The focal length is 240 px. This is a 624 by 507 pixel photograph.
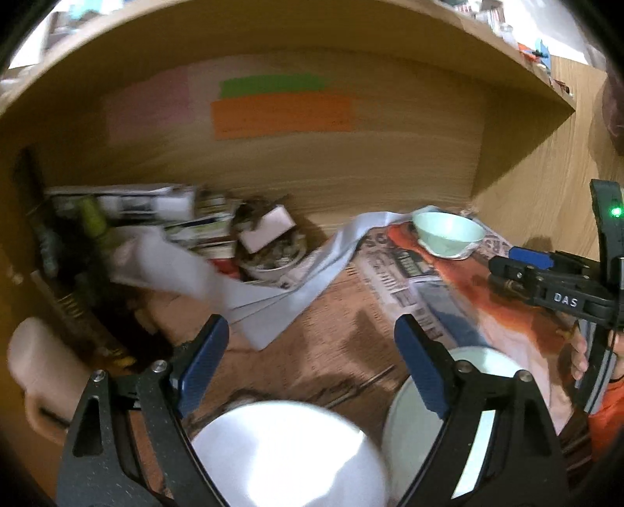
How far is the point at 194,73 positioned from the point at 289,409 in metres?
0.39

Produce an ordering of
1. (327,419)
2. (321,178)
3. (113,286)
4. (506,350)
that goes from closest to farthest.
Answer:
(327,419) → (113,286) → (506,350) → (321,178)

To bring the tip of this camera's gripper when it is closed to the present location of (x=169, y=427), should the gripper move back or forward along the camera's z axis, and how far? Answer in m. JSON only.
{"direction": "back", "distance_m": 0.088}

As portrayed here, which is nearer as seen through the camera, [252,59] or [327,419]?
[327,419]

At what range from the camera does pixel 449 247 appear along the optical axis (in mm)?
349

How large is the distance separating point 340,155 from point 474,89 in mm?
325

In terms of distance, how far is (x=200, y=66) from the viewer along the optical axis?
0.23m

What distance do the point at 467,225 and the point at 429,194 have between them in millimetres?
103

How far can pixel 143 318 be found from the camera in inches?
8.34

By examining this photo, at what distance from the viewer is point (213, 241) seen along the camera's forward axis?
0.27 m

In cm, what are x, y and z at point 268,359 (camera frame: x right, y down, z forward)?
(-4.9, 12.4, 25.1)

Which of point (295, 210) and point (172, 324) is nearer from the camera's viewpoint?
point (172, 324)

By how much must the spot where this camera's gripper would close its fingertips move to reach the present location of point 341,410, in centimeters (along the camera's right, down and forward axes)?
(3.0, 12.5, 6.9)

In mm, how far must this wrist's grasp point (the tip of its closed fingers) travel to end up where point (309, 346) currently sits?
156

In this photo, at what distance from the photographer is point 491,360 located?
0.19m

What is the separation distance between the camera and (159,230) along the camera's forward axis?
22.0 centimetres

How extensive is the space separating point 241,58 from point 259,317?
13.84 inches

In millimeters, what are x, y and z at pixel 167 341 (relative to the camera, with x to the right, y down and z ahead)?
(-178, 112, 242)

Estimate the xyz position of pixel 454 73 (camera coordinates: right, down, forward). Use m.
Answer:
(0.260, -0.324, 0.286)

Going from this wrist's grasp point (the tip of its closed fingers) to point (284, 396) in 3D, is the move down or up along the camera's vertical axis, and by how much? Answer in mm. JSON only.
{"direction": "down", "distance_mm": 115}

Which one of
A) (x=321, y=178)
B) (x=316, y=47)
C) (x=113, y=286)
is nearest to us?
(x=113, y=286)

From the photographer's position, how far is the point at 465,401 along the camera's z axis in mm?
51

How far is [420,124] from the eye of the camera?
0.35 m

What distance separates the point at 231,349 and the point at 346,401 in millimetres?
142

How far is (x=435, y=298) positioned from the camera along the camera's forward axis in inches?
12.51
